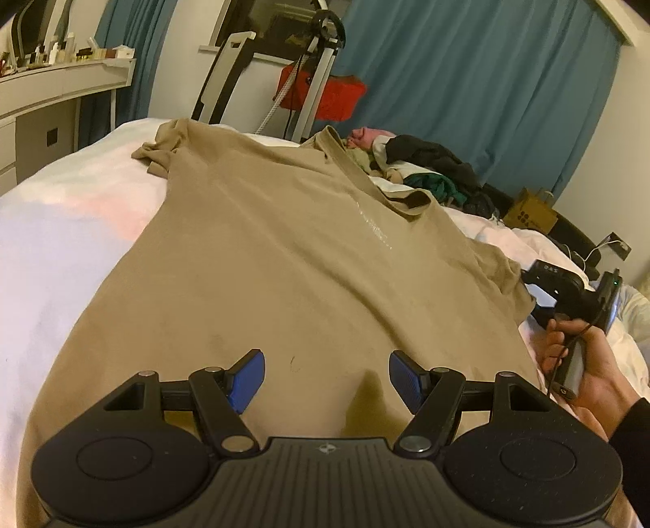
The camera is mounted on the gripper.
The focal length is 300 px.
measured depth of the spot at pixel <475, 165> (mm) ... 1557
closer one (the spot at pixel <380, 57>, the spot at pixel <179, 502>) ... spot at pixel <179, 502>
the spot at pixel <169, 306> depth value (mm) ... 179
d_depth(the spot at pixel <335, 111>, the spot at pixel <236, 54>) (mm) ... 261
